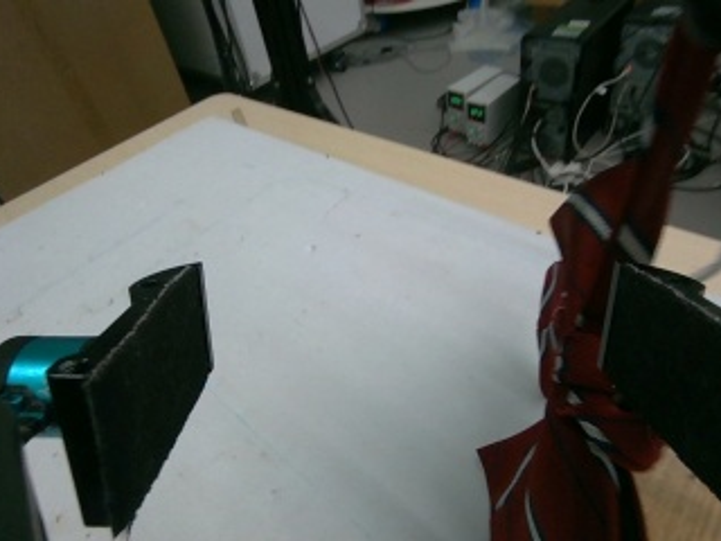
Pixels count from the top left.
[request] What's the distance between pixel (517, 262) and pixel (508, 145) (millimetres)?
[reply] About 1428 mm apart.
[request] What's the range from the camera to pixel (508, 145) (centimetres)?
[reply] Around 160.7 cm.
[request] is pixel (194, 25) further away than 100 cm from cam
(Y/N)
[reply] Y
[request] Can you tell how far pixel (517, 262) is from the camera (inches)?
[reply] Maybe 11.6 in.
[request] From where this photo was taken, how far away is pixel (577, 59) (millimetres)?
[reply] About 1310 mm.
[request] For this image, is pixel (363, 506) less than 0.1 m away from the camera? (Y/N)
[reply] N
